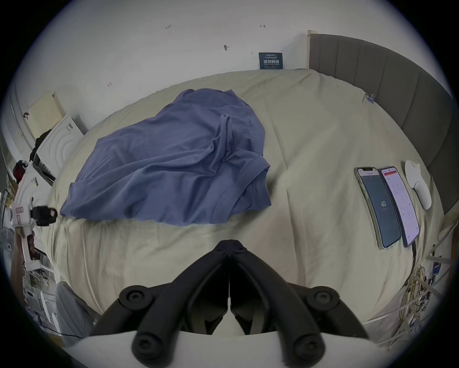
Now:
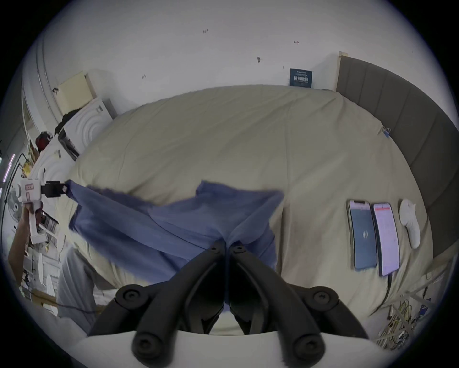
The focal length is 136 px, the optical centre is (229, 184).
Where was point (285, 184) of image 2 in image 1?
[281, 160]
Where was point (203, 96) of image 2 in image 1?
[171, 91]
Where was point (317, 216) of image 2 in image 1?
[329, 192]
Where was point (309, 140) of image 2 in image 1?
[295, 111]
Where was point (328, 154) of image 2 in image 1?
[319, 122]
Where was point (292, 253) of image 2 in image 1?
[312, 245]
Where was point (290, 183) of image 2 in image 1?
[287, 158]
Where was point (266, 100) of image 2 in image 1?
[238, 83]
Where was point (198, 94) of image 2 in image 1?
[166, 90]
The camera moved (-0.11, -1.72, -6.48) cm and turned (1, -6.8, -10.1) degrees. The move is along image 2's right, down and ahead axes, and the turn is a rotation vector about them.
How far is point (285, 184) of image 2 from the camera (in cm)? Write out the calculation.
Same point in image 1: (281, 160)
Lens distortion: small
Corrected for the turn = (281, 160) rotated by (-1, 6.8, 10.1) degrees = (304, 173)
Disparity in x = 304 - 285 = 19 px
Pixels from centre = 304 - 229 = 75 px
Depth = (focal length * move right - pixels from centre * move ahead) / disparity = (136 * (-0.11) - 75 * (-6.48)) / 19 = (-14.96 - (-486)) / 19 = 471.04 / 19 = 24.8 cm
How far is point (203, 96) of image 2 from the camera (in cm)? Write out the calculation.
Same point in image 1: (171, 91)
Lens distortion: too large to triangulate
Depth ~ 68.3 cm
